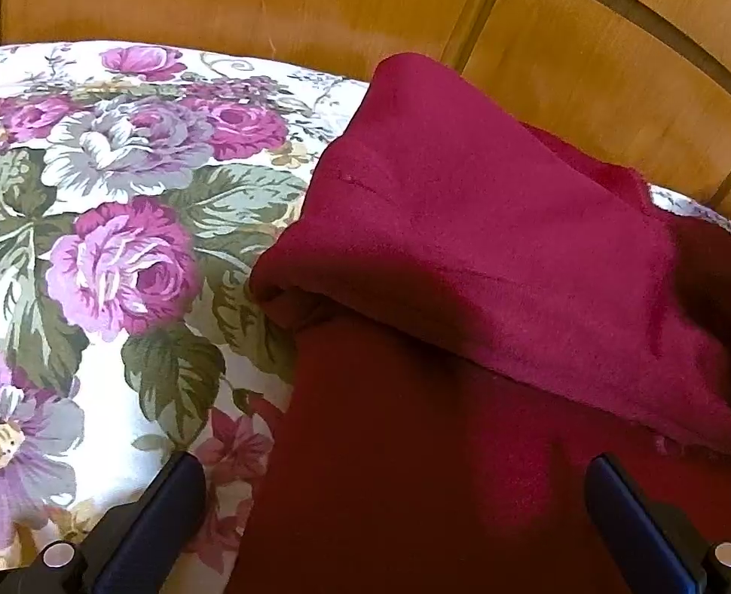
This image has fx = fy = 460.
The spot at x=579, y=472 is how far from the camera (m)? 0.123 metres
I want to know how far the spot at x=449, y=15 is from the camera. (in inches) 12.4 inches
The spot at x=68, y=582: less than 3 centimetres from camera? No
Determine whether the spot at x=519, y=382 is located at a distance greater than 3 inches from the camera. Yes
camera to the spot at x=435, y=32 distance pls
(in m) 0.327 metres
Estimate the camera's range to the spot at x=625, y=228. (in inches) 7.6 inches
